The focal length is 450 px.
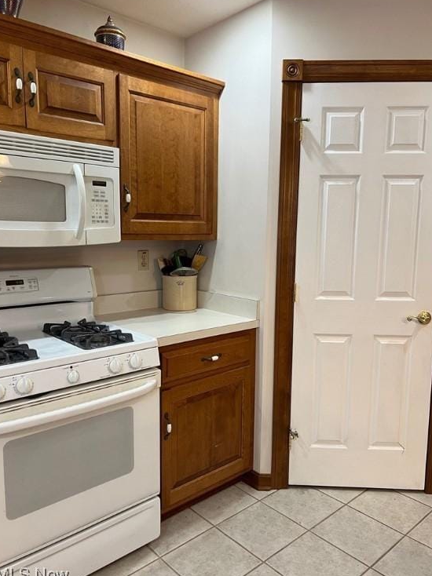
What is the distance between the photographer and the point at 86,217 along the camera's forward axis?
6.48 ft

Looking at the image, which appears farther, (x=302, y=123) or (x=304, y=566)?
(x=302, y=123)

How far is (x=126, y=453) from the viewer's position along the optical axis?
1.83 metres

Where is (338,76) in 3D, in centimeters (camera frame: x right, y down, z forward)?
(59, -101, 215)

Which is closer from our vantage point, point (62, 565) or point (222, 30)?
point (62, 565)

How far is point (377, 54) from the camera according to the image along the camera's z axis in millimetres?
2135

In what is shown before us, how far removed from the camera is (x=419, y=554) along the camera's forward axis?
1945mm

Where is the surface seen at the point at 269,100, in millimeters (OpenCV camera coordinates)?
(260, -921, 2211)

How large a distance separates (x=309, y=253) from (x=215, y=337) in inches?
25.1

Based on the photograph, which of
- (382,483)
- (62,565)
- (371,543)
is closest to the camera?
(62,565)

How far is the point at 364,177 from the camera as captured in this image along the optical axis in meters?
2.21

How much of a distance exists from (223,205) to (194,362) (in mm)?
917

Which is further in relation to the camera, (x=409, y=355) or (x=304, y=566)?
(x=409, y=355)

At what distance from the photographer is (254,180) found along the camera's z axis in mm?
2313

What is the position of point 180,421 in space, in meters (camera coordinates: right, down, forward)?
(-0.17, 0.62, 2.09)

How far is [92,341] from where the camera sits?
1.81 metres

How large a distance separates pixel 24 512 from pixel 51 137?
144 centimetres

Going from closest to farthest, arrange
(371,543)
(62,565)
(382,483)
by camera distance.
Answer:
1. (62,565)
2. (371,543)
3. (382,483)

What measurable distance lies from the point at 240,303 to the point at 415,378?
976mm

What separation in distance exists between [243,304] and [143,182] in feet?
2.66

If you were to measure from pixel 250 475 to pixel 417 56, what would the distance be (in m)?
2.27

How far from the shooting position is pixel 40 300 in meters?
2.07

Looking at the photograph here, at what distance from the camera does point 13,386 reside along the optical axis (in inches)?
58.7
